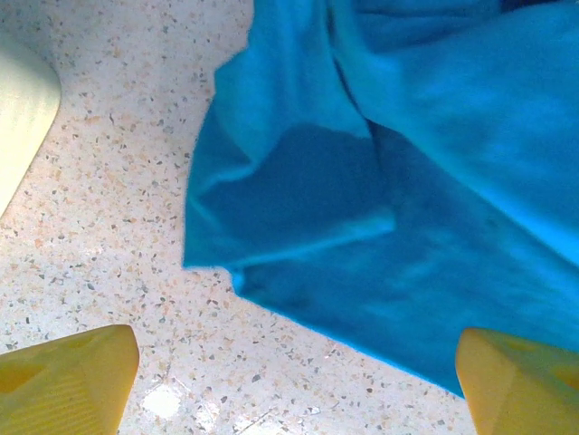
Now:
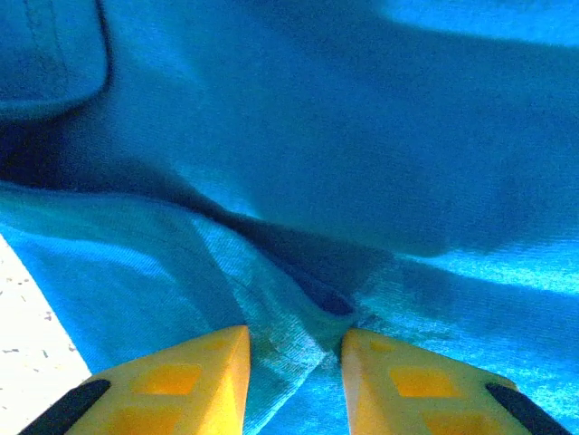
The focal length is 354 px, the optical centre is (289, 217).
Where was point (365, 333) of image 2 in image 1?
on the gripper
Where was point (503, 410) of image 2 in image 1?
on the gripper
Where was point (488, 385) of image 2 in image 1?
on the gripper
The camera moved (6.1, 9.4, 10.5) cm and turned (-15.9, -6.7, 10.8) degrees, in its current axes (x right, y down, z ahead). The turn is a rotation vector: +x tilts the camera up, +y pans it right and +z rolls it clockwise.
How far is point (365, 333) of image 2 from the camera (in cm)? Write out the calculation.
Same point in image 1: it moves with the camera, so can't triangulate
Depth ≈ 8.3 cm
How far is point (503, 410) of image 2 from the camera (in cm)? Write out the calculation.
Same point in image 1: it moves with the camera, so can't triangulate
Depth ≈ 5.5 cm
